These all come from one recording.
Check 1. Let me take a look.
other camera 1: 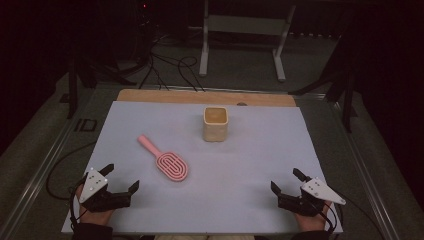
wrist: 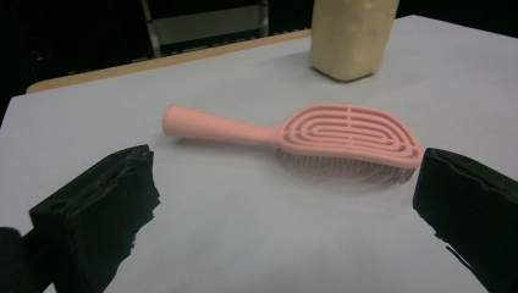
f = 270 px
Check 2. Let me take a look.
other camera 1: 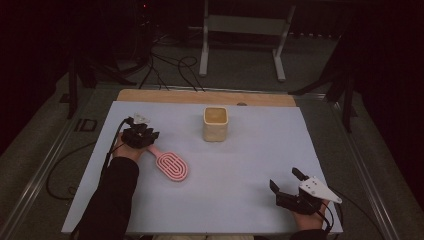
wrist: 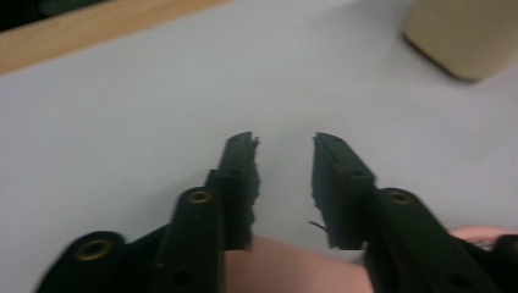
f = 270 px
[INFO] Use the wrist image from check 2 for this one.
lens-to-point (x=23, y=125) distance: 18.9cm
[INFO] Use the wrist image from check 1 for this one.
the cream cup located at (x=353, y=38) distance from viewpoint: 31.7cm
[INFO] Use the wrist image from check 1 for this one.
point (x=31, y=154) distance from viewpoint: 25.4cm
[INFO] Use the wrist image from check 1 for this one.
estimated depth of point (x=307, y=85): 35.8cm
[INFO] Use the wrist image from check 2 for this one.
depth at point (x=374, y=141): 17.8cm
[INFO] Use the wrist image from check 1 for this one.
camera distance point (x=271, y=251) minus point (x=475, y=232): 10.4cm
